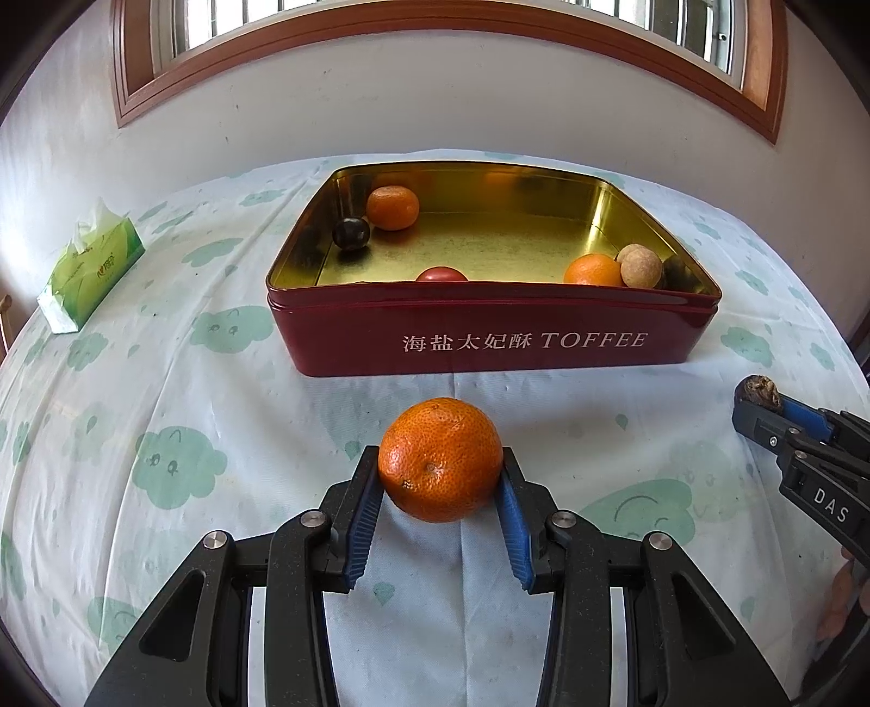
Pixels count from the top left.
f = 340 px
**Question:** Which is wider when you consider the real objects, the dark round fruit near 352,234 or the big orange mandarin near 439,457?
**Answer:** big orange mandarin

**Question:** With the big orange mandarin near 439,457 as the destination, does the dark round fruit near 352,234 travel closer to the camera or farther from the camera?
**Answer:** closer

